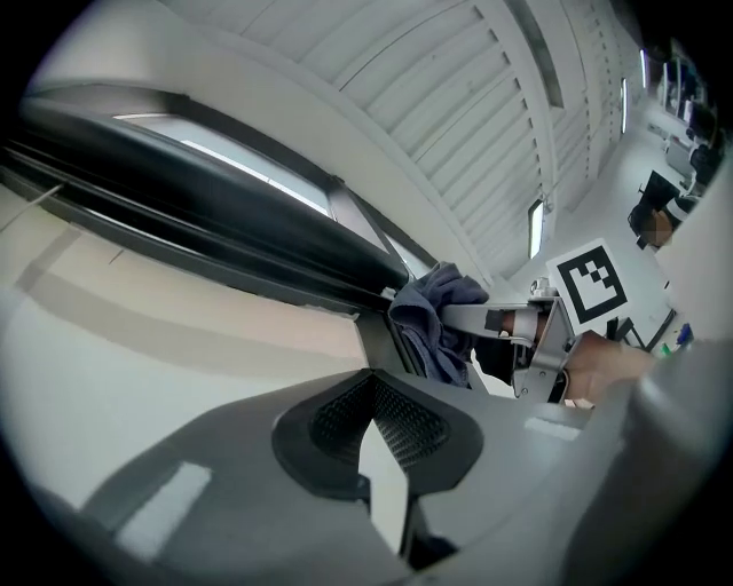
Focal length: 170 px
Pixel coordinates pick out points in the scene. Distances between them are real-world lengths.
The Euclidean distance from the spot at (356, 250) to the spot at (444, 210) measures 1.4 meters.
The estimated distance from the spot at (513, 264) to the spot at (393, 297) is 3.7 meters.
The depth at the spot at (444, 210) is 1.3 meters.
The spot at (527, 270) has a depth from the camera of 2.5 meters.
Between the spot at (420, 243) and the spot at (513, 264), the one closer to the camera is the spot at (420, 243).
